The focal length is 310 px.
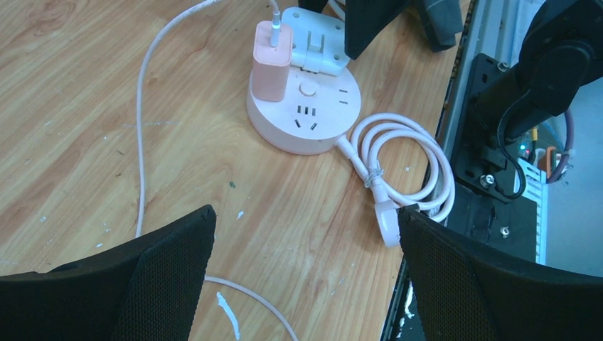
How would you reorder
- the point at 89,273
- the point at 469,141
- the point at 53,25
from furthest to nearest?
1. the point at 469,141
2. the point at 53,25
3. the point at 89,273

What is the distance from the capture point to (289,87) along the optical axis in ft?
0.860

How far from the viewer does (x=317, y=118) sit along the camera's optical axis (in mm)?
258

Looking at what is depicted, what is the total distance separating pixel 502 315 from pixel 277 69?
0.195 metres

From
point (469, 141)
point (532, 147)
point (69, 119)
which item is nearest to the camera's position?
point (69, 119)

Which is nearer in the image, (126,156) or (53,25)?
(126,156)

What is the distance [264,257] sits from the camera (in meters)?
0.231

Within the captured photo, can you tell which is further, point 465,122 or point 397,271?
point 465,122

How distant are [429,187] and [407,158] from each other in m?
0.036

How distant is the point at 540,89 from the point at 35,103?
40.6cm

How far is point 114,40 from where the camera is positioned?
10.62 inches

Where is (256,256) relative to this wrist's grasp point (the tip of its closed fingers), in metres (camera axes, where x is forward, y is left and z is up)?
(0.080, 0.037, -0.043)

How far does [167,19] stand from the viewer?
29.4cm

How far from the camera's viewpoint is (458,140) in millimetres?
324

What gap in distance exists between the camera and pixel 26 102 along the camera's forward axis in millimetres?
230

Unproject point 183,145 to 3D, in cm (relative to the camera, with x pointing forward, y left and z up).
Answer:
(24.9, 10.0, 2.3)

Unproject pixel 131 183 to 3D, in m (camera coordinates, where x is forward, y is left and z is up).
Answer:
(0.226, 0.131, -0.007)

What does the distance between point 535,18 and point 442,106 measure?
0.366ft

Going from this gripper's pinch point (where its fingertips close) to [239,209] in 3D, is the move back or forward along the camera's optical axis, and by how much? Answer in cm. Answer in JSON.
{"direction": "forward", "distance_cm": 9.1}

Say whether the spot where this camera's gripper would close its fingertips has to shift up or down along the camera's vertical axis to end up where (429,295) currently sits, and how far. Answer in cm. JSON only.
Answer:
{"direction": "down", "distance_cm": 2.5}

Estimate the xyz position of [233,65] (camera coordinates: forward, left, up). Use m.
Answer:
(0.292, 0.070, 0.103)

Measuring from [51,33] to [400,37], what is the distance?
35.4 cm

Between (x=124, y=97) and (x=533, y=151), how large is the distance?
0.432 m

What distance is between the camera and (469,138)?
32.6 cm

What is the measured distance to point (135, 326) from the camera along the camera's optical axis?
0.265 feet

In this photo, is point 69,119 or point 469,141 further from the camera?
point 469,141

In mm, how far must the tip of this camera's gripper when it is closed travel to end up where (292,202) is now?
105
